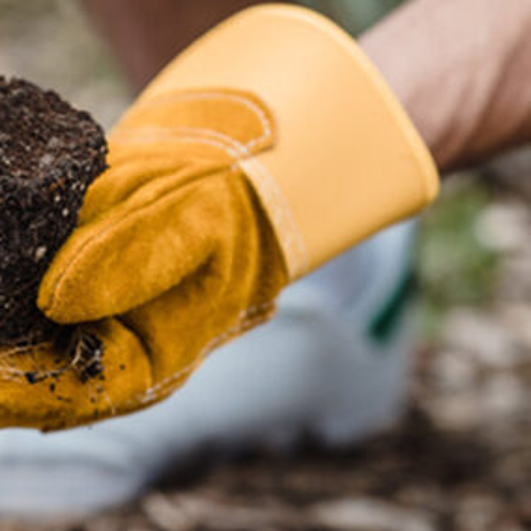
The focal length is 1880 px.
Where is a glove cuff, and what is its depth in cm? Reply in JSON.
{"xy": [316, 128], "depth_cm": 69.7}
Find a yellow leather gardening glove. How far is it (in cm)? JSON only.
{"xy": [187, 225], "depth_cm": 65.8}
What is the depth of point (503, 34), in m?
0.756
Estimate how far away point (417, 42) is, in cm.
75.0
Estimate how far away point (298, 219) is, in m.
0.689
